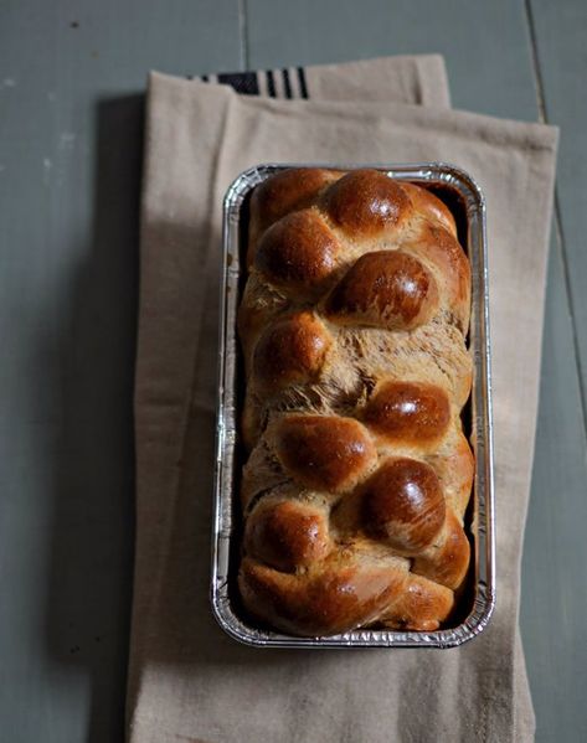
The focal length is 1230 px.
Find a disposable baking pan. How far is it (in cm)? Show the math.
Location: (475, 427)
Edges: (345, 646), (371, 166)
Span in pixels = √((371 - 345)² + (646 - 166)²) = 481 px
Real span ≈ 21.8 cm
Distance from the camera = focal length × real span / span in pixels = 1230 × 21.8 / 481 = 55.7 cm
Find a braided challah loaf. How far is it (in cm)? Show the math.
Location: (354, 403)
Edges: (354, 173), (354, 627)
Span in pixels = 627 - 173 = 454 px
Real span ≈ 19.4 cm
Distance from the camera = focal length × real span / span in pixels = 1230 × 19.4 / 454 = 52.6 cm
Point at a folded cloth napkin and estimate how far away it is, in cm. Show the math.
Location: (183, 408)
Edges: (297, 741), (331, 66)
Span in pixels = √((331 - 297)² + (741 - 66)²) = 676 px
Real span ≈ 33.4 cm
Distance from the camera = focal length × real span / span in pixels = 1230 × 33.4 / 676 = 60.8 cm
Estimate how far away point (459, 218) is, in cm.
59.4
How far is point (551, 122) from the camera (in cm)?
65.7
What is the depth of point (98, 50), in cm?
66.5
